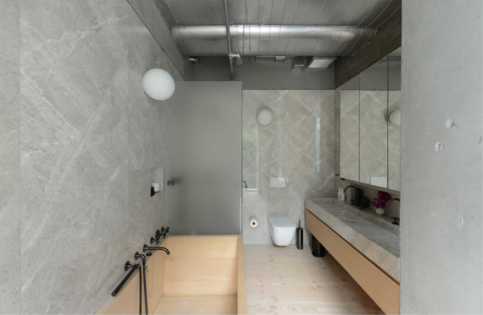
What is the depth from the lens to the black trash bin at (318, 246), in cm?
273.4
